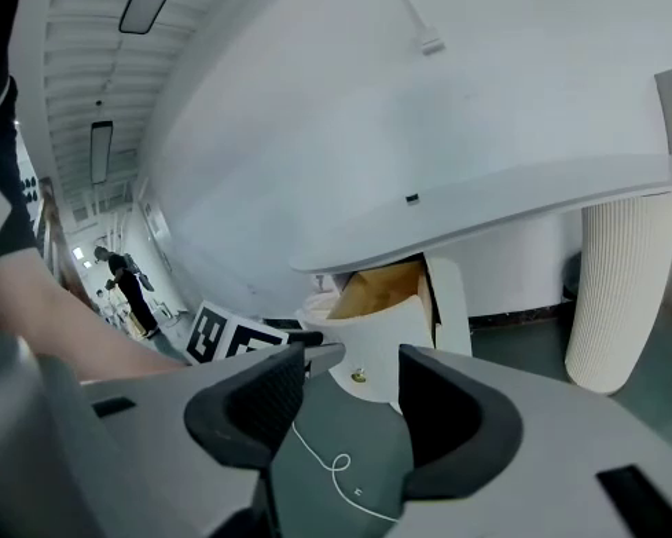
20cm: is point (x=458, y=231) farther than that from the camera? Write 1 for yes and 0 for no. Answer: 1
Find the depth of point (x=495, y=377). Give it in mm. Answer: Somewhere near 64mm.
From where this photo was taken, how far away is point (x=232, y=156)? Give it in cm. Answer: 120cm, roughly.
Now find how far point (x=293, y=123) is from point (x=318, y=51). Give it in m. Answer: Roughly 0.38m.
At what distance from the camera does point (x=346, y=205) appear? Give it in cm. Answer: Its depth is about 98cm.
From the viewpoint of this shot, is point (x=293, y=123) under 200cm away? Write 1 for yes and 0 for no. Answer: 1
